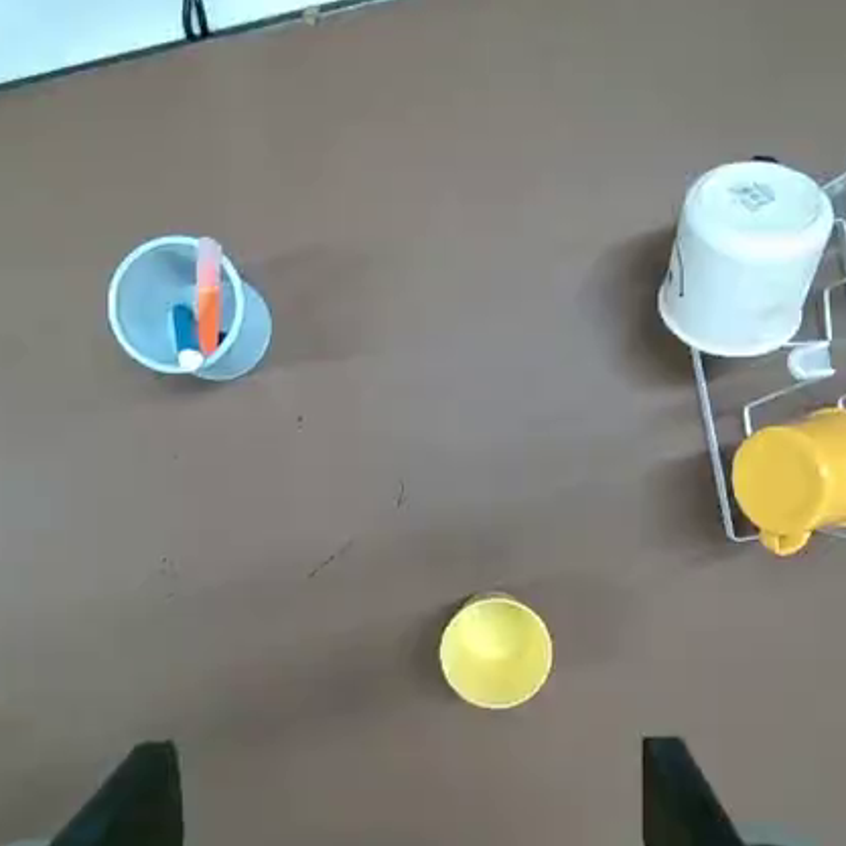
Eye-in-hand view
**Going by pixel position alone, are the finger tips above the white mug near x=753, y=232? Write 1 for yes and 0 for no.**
0

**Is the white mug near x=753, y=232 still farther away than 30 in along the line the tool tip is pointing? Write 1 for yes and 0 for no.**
0

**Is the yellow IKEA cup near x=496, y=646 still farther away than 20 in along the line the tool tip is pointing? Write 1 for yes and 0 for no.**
0

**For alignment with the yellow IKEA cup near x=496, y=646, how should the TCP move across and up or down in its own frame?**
Right 0.033 m, then down 0.125 m

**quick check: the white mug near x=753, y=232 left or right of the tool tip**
Right

